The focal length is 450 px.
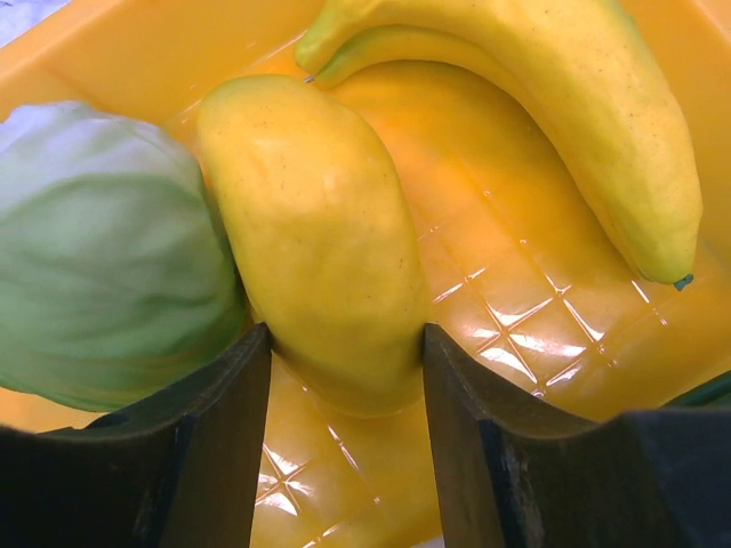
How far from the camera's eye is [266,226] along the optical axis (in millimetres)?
118

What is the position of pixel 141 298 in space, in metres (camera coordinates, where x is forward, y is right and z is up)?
(0.119, -0.061, -0.006)

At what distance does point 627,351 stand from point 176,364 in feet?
0.549

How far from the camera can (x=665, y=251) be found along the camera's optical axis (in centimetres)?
13.3

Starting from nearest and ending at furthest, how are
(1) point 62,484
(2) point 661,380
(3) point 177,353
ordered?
1. (1) point 62,484
2. (3) point 177,353
3. (2) point 661,380

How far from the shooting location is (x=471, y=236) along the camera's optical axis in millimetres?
187

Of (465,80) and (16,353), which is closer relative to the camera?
(16,353)

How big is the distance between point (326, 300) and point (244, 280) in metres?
0.026

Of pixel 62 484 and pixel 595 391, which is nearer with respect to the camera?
pixel 62 484

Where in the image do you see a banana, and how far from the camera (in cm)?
(549, 103), 13.5 cm

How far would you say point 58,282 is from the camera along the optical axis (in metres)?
0.111

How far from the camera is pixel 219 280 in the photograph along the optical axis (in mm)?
136

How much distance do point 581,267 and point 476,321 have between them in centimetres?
4.8

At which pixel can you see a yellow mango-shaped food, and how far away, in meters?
(313, 230), 0.118 meters

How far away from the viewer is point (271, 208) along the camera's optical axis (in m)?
0.116

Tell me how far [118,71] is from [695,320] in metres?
0.240

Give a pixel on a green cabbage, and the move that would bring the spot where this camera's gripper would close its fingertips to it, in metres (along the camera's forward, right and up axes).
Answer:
(103,250), offset (-0.037, -0.061, 0.026)

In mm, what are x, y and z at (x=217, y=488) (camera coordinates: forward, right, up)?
(84, -28, -40)

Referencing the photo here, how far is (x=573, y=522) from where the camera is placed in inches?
1.78

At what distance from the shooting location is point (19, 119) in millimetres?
118
